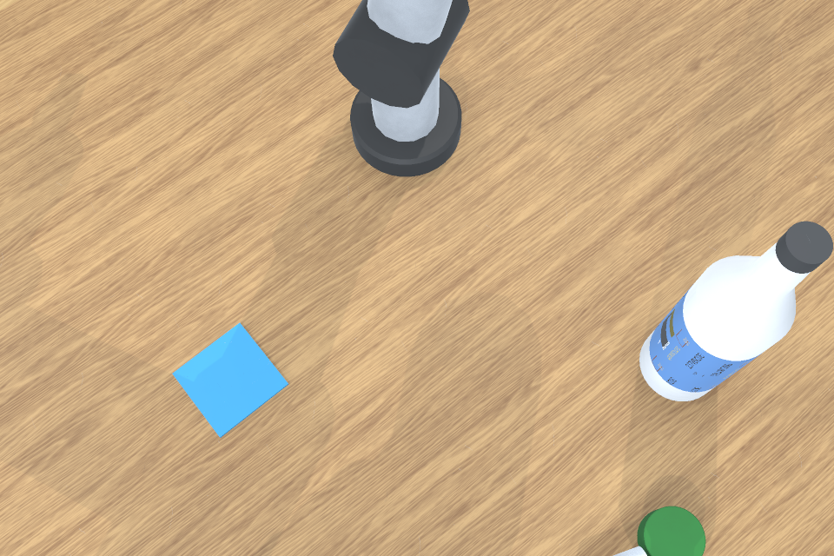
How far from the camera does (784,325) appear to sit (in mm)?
622

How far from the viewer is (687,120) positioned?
915mm

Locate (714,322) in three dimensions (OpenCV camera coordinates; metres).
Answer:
(0.225, 0.034, 0.632)

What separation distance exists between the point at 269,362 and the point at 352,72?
0.290 metres

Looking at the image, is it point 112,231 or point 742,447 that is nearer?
point 742,447

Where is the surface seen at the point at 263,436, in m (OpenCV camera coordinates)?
(-0.147, 0.152, 0.799)

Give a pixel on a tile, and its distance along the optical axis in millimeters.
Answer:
(230, 380), 816 millimeters

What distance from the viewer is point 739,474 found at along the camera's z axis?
2.560 ft

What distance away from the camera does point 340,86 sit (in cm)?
93.6

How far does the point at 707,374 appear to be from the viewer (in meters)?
0.711

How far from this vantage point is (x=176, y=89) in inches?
36.91

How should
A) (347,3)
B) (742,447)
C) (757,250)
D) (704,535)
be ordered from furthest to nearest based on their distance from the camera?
(347,3), (757,250), (742,447), (704,535)

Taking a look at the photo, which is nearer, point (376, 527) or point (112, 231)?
point (376, 527)

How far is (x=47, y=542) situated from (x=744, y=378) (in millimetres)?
675

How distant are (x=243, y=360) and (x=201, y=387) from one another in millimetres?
47

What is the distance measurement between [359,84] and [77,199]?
1.127 ft

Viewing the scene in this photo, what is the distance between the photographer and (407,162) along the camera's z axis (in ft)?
2.835

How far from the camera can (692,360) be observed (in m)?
0.697
